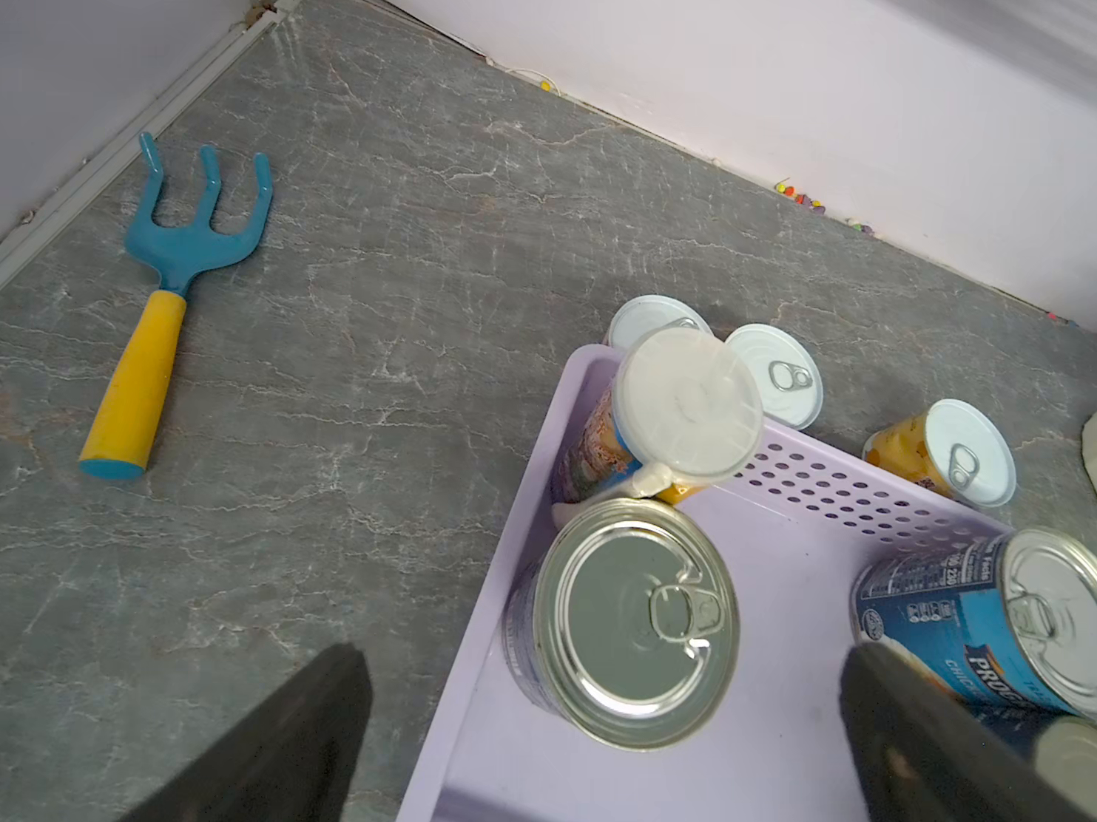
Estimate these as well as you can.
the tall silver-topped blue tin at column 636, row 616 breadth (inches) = 3.3
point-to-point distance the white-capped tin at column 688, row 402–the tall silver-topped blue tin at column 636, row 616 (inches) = 3.2
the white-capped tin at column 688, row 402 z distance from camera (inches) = 8.1
